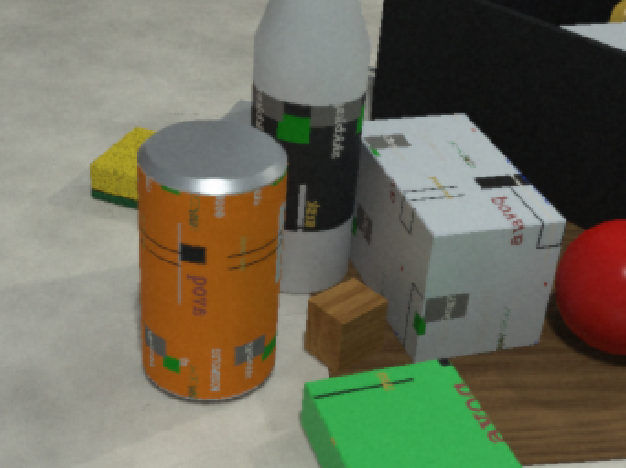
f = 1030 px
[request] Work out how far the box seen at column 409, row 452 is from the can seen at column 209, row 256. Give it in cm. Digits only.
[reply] 12.1
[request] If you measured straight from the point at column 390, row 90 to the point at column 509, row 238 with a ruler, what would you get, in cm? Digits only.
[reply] 26.0
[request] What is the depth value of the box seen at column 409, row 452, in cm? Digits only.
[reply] 43.8
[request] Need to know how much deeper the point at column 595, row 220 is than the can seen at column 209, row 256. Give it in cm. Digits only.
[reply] 20.1
